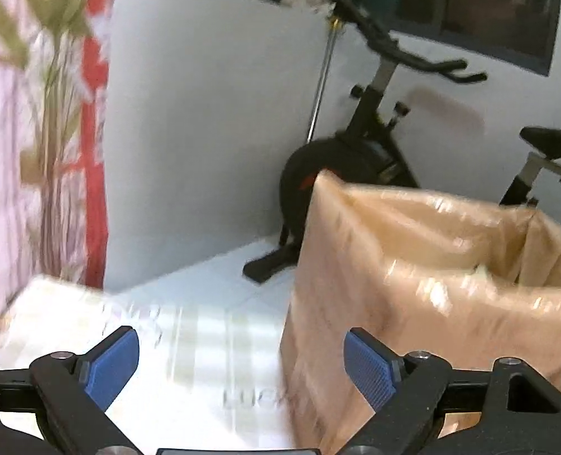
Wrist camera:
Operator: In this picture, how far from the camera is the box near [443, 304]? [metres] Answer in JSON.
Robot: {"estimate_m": 0.231}
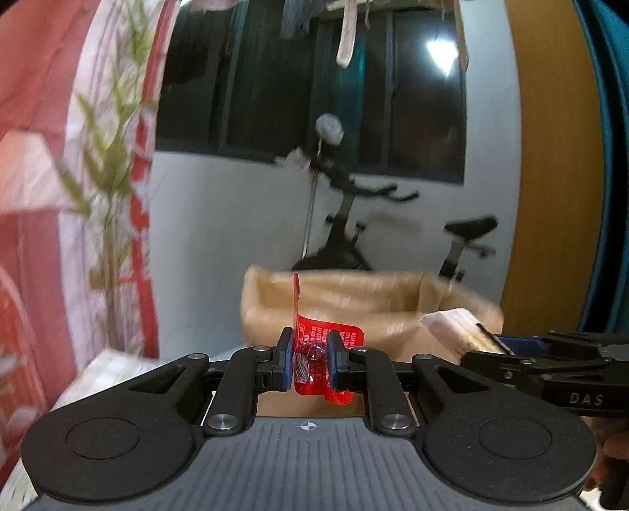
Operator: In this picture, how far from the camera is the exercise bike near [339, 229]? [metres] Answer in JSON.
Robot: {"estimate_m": 1.448}
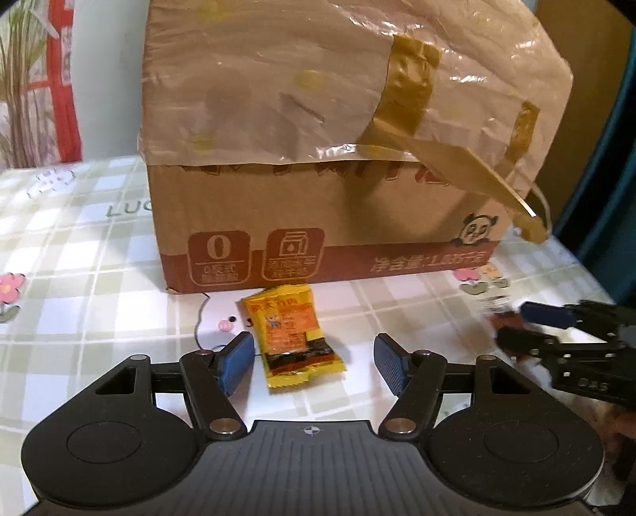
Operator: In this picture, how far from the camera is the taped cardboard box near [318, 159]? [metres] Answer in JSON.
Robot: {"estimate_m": 0.135}
